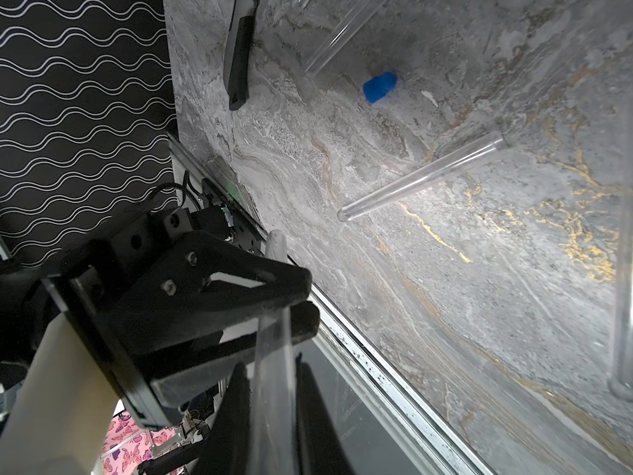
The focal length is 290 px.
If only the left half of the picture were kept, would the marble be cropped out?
yes
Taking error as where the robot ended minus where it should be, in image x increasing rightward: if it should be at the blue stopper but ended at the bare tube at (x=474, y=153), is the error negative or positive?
positive
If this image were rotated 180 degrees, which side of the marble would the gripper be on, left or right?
right
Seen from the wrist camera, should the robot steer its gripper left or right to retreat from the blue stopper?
left
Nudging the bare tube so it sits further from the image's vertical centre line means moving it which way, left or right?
right
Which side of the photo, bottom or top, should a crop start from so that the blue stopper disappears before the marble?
top
